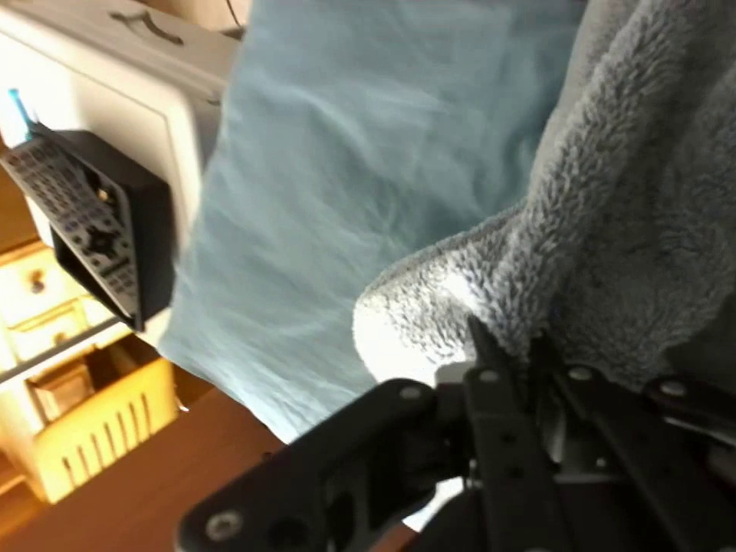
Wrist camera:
How far away from the viewer does pixel 235,330 sit?
[A] 0.653 m
[B] 0.463 m
B
the depth at the remote at 87,223?
[A] 0.056 m
[B] 0.579 m
[C] 0.266 m
[D] 0.122 m
B
what depth is pixel 336,107 at
[A] 0.355 m
[B] 0.554 m
A
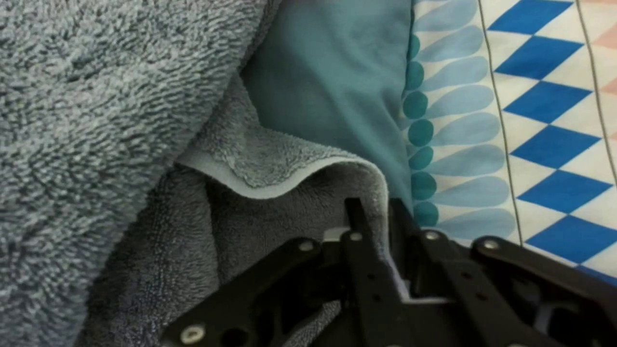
How far away from the viewer does the hem at 262,192 sit?
[A] 0.078 m
[B] 0.151 m
[C] 0.289 m
B
the depth at pixel 43,54?
[A] 0.077 m
[B] 0.048 m
[C] 0.124 m
C
what depth is the pillow at 328,67 at
[A] 0.789 m
[B] 0.200 m
[C] 0.316 m
[D] 0.499 m
B
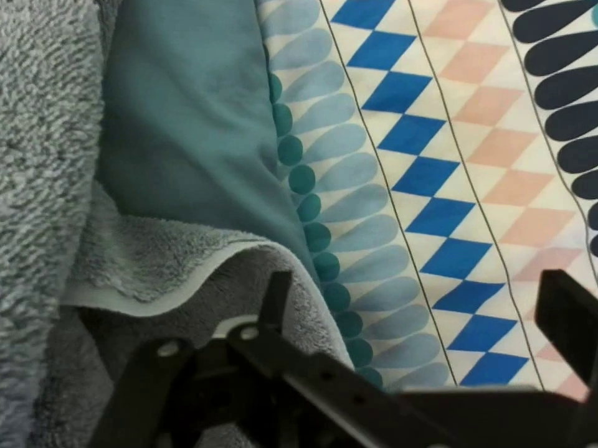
How far away from the viewer does the paler hem at 138,307 sit?
[A] 0.172 m
[B] 0.109 m
A
the depth at pixel 383,231?
[A] 0.124 m
[B] 0.260 m
[C] 0.544 m
B
what depth is the geometric-patterned bedsheet at 460,187 at
[A] 0.252 m
[B] 0.540 m
[C] 1.159 m
A
